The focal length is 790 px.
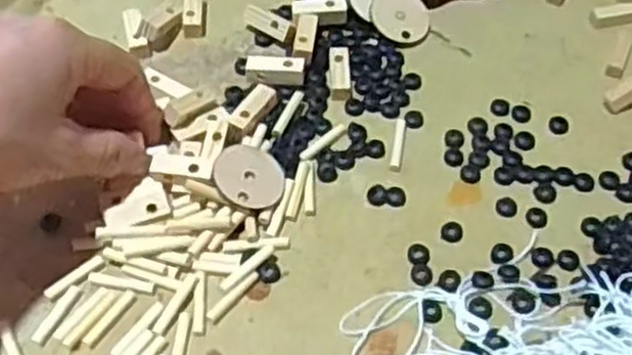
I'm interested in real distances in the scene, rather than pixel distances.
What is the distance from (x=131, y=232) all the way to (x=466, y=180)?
0.537 feet

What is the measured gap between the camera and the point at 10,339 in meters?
0.34

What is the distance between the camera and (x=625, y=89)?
1.344ft

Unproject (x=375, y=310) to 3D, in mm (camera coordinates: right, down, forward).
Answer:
(27, 59, 350)

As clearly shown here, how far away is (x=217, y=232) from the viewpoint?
0.36 m

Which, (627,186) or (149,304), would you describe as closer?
(149,304)

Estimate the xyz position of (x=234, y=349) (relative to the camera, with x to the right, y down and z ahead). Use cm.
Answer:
(-3.5, 7.4, 33.9)

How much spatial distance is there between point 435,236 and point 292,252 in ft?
0.22

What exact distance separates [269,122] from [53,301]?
137 mm

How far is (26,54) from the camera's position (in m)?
0.31

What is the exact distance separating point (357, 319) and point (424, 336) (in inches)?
1.20

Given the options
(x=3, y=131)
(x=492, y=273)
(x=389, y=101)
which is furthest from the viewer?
(x=389, y=101)

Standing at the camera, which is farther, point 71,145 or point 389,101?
point 389,101

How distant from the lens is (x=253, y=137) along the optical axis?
0.40 meters

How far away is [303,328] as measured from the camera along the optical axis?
0.34 meters

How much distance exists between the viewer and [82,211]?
37.4cm

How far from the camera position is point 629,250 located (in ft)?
1.17

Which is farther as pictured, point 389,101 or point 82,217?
point 389,101

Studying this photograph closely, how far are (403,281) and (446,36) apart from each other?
0.525ft

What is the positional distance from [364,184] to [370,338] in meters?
0.08

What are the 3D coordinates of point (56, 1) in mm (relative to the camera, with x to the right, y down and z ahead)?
(-154, -105, 468)

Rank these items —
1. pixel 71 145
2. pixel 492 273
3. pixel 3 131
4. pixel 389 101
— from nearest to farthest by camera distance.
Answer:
1. pixel 3 131
2. pixel 71 145
3. pixel 492 273
4. pixel 389 101

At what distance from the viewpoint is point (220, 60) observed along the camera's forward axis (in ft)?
1.44
